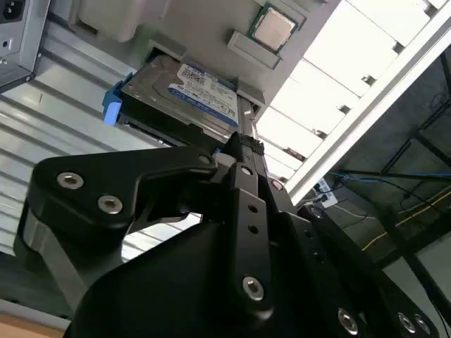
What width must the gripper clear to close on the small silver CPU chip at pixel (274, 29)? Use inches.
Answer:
1.5 inches
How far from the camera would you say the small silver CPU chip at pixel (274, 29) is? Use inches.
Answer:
I'd estimate 10.6 inches.
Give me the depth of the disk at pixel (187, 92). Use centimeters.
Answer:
It's 21.3 centimeters away.
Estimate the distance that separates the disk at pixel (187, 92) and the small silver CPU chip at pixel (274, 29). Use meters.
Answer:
The distance is about 0.122 meters.
